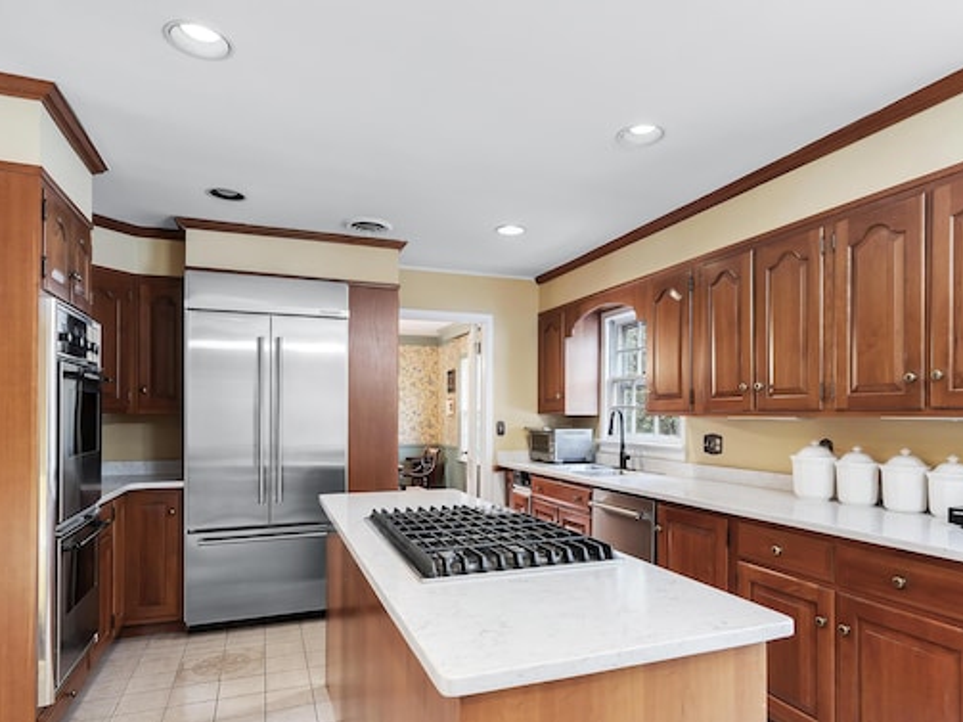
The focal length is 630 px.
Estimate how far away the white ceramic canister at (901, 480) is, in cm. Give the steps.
Edge pixels: (904, 448), (904, 512)
Physical span ≈ 24.9 cm
Span in the image = 512 − 448 = 64 px
Depth = focal length × physical span ÷ span in the image = 630 × 24.9 ÷ 64 = 245.1 cm
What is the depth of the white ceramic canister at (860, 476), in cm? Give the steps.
Edge pixels: (858, 446), (858, 506)
Physical span ≈ 25.0 cm
Span in the image = 506 − 446 = 60 px
Depth = focal length × physical span ÷ span in the image = 630 × 25.0 ÷ 60 = 262.5 cm
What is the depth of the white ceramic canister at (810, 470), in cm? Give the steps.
Edge pixels: (821, 439), (821, 500)
Physical span ≈ 27.6 cm
Span in the image = 500 − 439 = 61 px
Depth = focal length × physical span ÷ span in the image = 630 × 27.6 ÷ 61 = 285.0 cm
